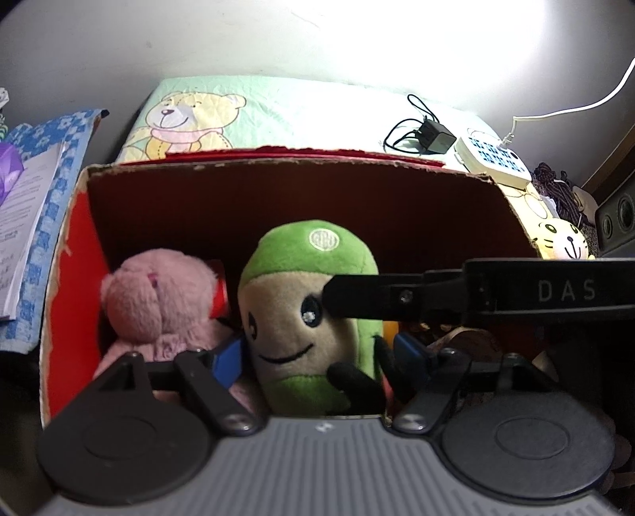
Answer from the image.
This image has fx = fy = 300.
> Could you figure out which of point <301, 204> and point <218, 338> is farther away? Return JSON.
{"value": "point <301, 204>"}
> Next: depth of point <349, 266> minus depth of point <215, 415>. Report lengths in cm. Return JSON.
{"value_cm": 7.6}
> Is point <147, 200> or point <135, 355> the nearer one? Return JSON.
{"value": "point <135, 355>"}
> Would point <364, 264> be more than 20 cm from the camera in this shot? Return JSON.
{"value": false}
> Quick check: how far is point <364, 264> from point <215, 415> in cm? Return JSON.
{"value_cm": 10.1}
